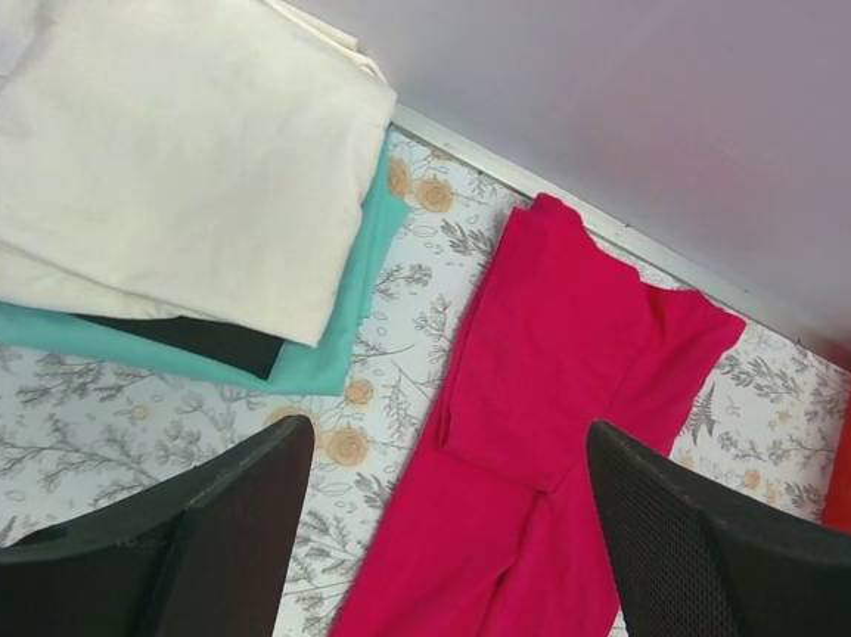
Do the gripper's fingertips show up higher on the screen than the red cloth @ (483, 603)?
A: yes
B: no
A
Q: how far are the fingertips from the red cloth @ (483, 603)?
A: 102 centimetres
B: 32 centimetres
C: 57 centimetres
B
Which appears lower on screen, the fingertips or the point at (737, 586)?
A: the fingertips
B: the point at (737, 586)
B
